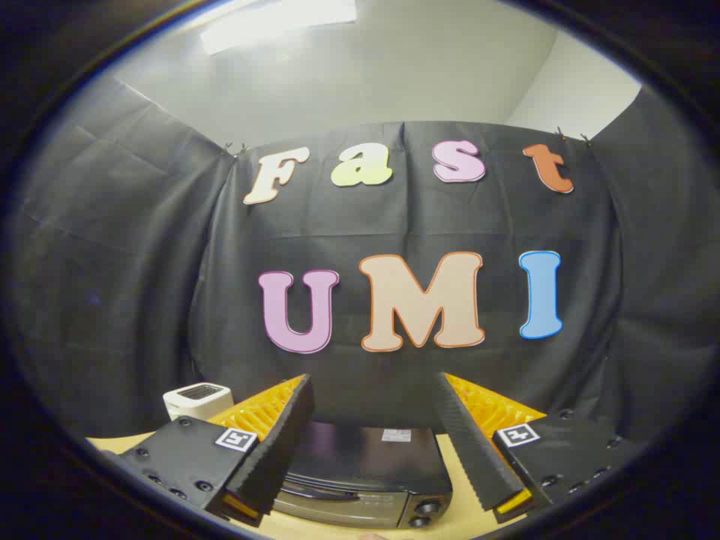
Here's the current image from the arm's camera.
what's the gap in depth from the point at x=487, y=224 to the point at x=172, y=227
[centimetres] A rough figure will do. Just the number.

10

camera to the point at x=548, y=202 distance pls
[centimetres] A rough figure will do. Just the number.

62

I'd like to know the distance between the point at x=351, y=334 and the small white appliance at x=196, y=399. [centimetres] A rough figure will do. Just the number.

50

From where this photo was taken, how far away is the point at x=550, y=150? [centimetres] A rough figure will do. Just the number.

65

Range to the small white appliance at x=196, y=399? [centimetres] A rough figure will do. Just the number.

45

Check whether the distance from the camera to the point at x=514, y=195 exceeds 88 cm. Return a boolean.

False

